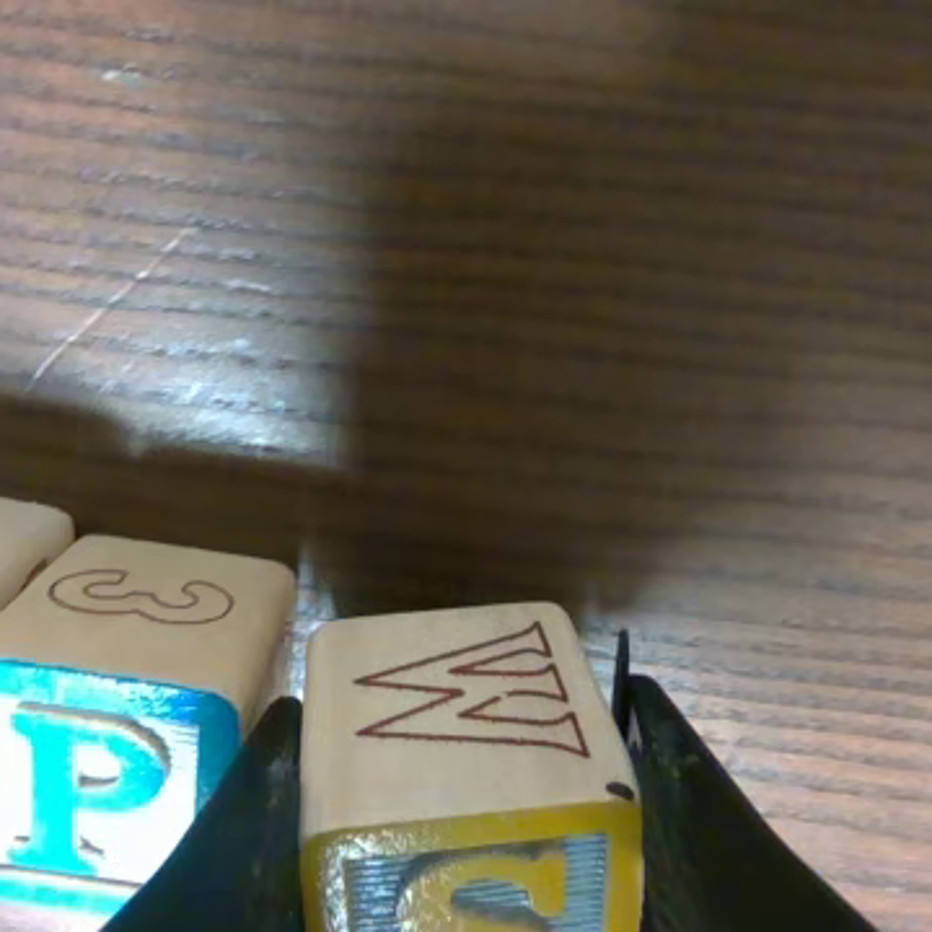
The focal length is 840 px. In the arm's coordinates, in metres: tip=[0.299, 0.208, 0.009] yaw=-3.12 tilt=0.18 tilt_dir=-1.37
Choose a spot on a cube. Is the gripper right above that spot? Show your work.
Cube: at (469, 801)
Spot straight below the gripper: (440, 770)
Error right in the picture ≈ 0.003 m
Error up in the picture ≈ 0.012 m (as if seen from straight overhead; perspective puts the point's pixel below the landing spot)
Picture right, in the arm's axes = (cos(yaw), sin(yaw)) = (cos(-3.12), sin(-3.12)) = (-1.000, -0.022)
Picture up, in the arm's axes = (-sin(yaw), cos(yaw)) = (0.022, -1.000)
Move = error right × picture right + error up × picture up = 0.003 × (-1.000, -0.022) + 0.012 × (0.022, -1.000) = (-0.003, -0.012) m
Target = tip + move = (0.299, 0.208) + (-0.003, -0.012) = (0.296, 0.196) m
Length of the move = √((-0.003)² + (-0.012)²) = 0.012 m
Lined up (within 0.02 m)? 0.012 < 0.02, so yes
